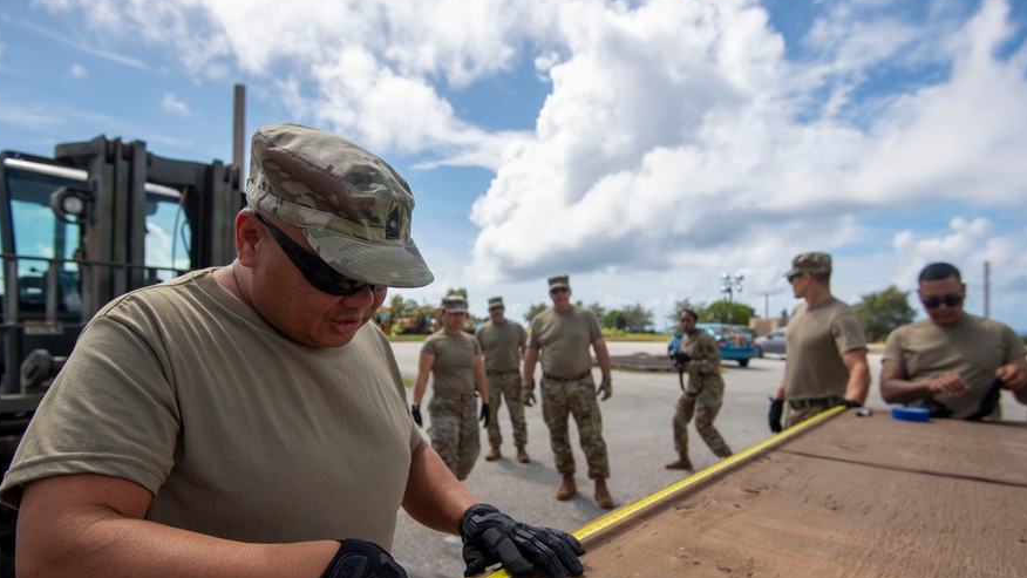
Prompt: how far the black sunglasses @ [315, 265] from the spot at [231, 330]
[a] 23 cm
[b] 46 cm
[c] 12 cm
[d] 6 cm
Response: [c]

Prompt: Estimate the camera's range to the black sunglasses @ [315, 265].
[a] 81 cm
[b] 43 cm
Response: [a]

Prompt: Need depth of the spot at [186, 454] from the camera.
[a] 147 cm
[b] 73 cm
Response: [b]

Prompt: Depth of the spot at [231, 330] from the viewer?
[a] 150 cm
[b] 276 cm
[c] 82 cm
[d] 507 cm
Response: [c]

